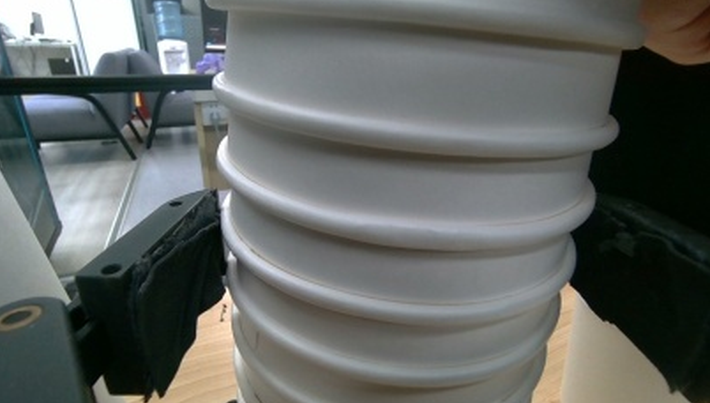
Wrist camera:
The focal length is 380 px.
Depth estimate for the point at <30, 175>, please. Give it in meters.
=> 1.496 m.
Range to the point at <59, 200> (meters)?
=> 2.184 m.
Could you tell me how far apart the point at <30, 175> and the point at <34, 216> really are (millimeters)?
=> 162 mm.
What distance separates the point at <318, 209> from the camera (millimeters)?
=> 54 mm.
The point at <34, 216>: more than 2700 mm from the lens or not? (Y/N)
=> N.
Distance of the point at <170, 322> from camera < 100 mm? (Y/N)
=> Y.
